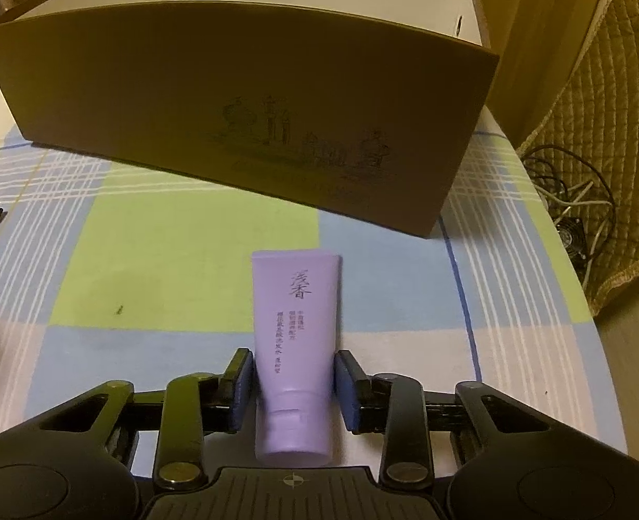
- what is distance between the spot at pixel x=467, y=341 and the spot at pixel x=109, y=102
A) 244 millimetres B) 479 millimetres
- A
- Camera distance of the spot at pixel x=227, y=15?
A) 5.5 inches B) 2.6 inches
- A
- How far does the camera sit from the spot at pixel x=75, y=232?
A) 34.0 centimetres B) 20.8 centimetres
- B
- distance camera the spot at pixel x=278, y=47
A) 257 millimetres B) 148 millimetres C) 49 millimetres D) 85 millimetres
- B
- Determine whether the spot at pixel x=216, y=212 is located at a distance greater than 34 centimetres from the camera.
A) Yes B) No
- B
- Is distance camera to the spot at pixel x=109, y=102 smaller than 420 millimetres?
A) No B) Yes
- B
